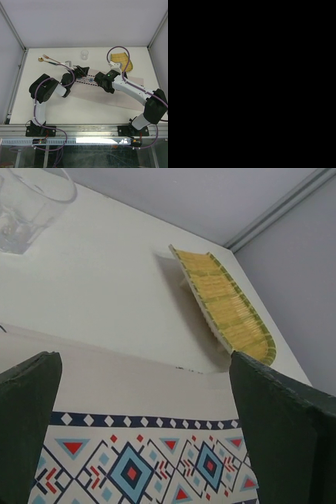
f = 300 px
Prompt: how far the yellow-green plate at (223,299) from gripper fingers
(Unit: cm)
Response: 37.0 cm.

